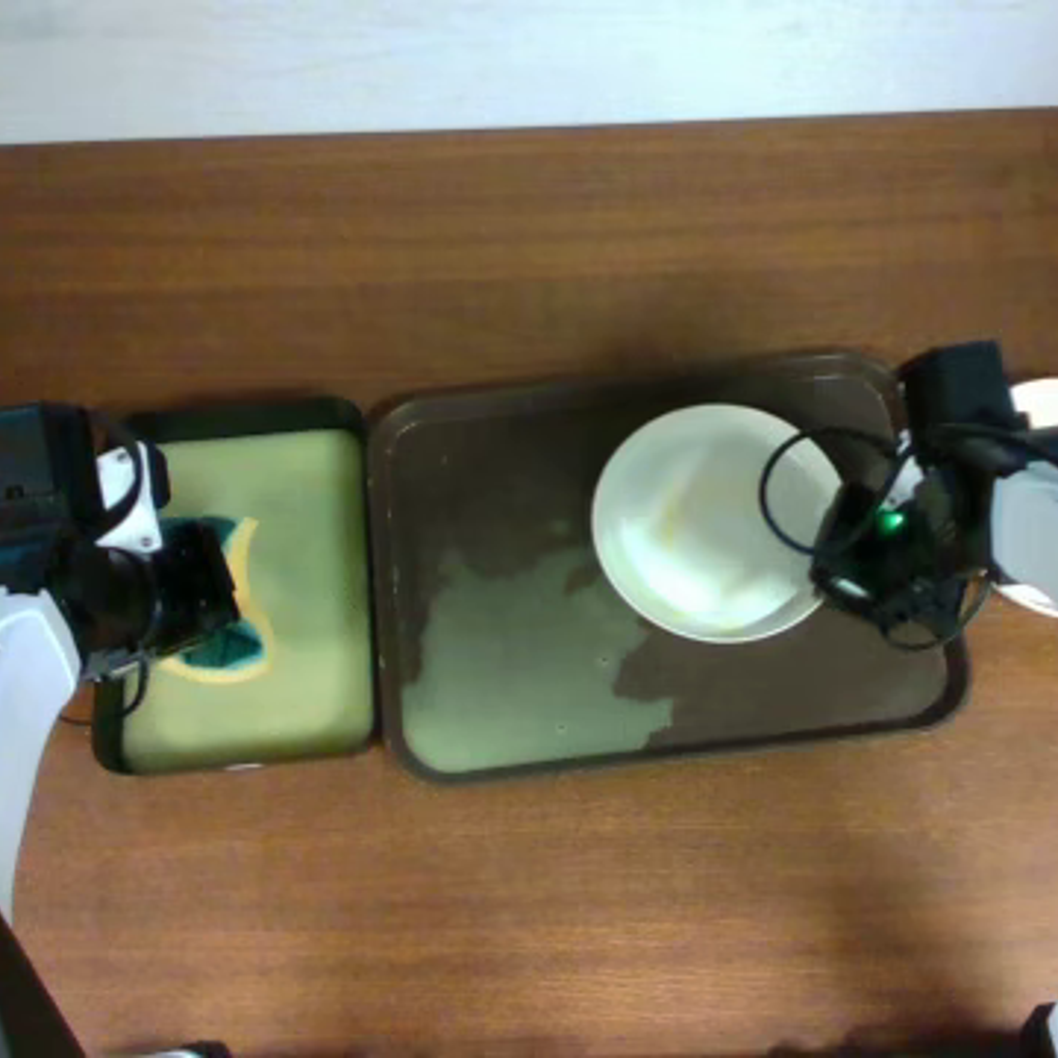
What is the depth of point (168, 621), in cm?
75.7
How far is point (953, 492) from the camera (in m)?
0.689
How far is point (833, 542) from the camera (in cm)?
83.6
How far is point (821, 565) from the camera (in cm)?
83.4
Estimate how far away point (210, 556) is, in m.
0.770
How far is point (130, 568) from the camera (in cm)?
72.1
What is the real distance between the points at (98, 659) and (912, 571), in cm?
48.1
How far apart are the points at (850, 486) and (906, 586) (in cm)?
7.5
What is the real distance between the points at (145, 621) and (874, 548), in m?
0.432
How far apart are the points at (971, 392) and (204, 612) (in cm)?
45.2
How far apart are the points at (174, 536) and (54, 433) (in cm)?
11.4
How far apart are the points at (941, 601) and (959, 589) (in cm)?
1.7
